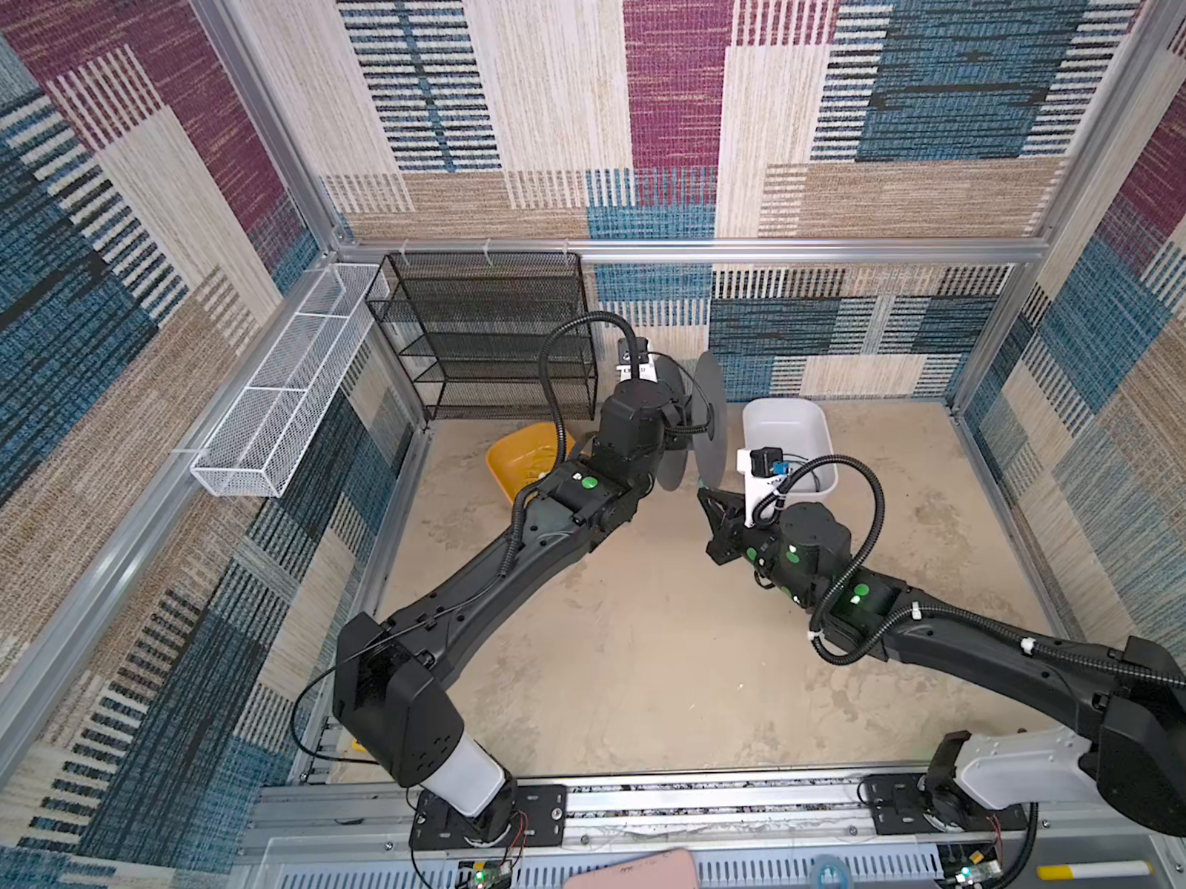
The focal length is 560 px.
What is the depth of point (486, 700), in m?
0.84
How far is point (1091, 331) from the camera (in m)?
0.89
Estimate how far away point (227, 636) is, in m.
0.72
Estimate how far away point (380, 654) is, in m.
0.47
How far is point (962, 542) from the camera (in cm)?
101.8
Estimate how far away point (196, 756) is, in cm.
66.3
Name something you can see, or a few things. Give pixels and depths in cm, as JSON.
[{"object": "pink object at bottom", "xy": [669, 868], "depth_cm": 68.8}, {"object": "black wire mesh shelf", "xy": [476, 336], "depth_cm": 112.4}, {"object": "white wire mesh basket", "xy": [261, 444], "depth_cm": 71.7}, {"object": "aluminium base rail", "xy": [736, 831], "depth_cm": 73.2}]
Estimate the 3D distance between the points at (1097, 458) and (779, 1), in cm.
80.9
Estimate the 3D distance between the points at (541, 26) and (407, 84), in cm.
20.8
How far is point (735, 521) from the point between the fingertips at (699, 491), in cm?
10.8
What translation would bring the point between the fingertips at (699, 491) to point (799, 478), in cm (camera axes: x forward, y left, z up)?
-11.0, -10.8, 2.1
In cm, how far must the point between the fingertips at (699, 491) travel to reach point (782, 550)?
18.5
